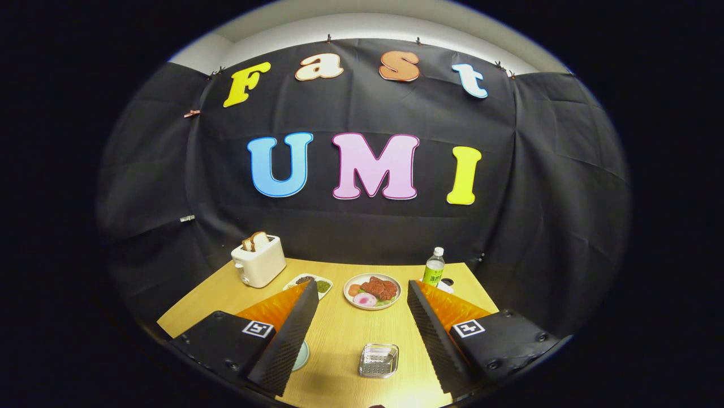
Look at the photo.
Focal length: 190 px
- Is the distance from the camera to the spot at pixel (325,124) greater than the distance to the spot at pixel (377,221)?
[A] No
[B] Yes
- [A]
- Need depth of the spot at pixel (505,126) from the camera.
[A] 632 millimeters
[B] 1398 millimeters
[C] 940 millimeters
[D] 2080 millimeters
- [A]
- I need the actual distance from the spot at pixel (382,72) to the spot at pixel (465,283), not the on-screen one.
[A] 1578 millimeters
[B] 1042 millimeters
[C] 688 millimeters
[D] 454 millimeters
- [B]
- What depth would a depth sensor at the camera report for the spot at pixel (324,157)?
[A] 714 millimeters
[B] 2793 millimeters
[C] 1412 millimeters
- [A]
